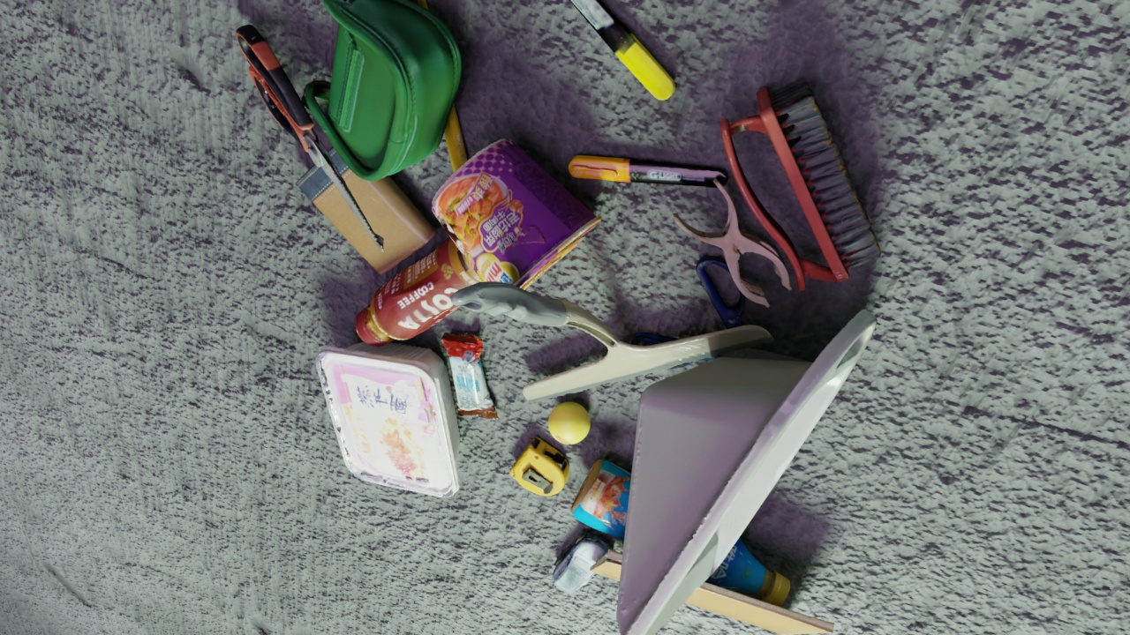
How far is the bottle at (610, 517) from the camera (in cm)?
78.6
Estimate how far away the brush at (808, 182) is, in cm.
56.2
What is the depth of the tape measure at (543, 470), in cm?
83.2
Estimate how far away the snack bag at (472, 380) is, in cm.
79.8
